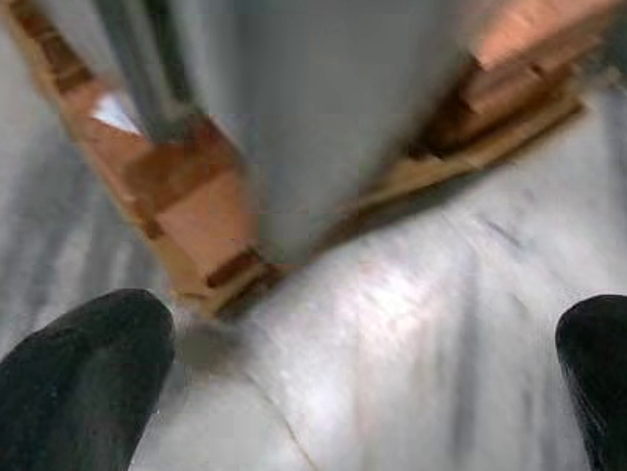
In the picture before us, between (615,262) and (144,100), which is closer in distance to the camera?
(144,100)

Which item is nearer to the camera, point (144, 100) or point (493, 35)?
point (144, 100)

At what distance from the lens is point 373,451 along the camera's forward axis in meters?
0.666

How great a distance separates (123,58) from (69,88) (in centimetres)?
38.0

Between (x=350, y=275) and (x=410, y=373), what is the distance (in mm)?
132

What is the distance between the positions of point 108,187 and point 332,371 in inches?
13.38

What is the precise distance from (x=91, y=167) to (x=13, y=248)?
131 mm

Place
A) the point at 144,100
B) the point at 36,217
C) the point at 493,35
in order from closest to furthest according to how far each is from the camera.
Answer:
the point at 144,100 → the point at 493,35 → the point at 36,217

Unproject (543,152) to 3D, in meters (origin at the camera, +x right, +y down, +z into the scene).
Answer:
(0.294, -0.105, 0.814)

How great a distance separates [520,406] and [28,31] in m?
0.666

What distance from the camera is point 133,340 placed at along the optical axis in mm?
85

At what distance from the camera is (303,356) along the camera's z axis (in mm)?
696

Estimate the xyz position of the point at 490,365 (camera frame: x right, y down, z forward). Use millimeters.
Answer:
(202, 150, 710)

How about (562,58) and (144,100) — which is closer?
(144,100)

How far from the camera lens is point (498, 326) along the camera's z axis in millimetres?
728

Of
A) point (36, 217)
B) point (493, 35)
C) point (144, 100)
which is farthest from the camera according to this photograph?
point (36, 217)

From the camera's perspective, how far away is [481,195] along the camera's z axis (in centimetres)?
78.5

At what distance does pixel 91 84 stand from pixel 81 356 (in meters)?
0.565

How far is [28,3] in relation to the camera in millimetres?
642

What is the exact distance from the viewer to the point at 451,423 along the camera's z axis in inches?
26.86

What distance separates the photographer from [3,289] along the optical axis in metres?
0.711

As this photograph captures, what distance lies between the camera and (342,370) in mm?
694

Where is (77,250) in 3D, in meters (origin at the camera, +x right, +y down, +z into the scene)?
(-0.273, 0.018, 0.728)
